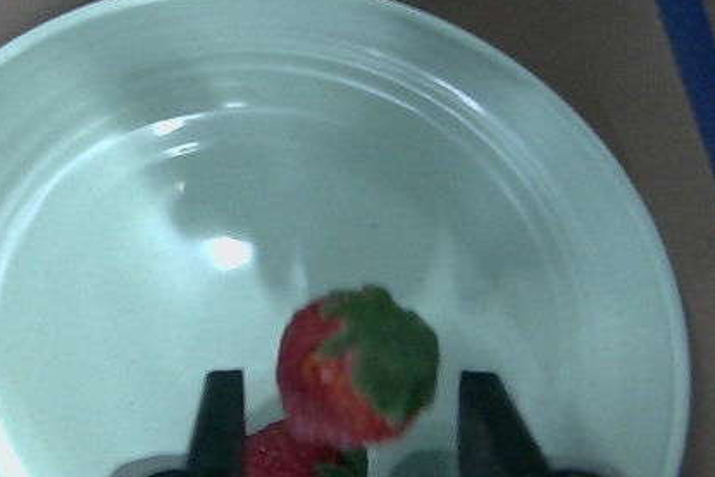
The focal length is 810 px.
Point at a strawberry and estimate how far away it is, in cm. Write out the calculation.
Position in the image: (359, 353)
Opposite edges: (277, 380), (439, 354)
Size in pixels = √((439 - 277)² + (380 - 354)²) = 164 px
Physical size ≈ 3.4 cm
Distance = focal length × physical size / size in pixels = 810 × 3.4 / 164 = 16.8 cm
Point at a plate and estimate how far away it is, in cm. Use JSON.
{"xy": [102, 224], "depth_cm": 19.5}
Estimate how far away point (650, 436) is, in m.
0.188
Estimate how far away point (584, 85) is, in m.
0.189
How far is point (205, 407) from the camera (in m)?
0.131
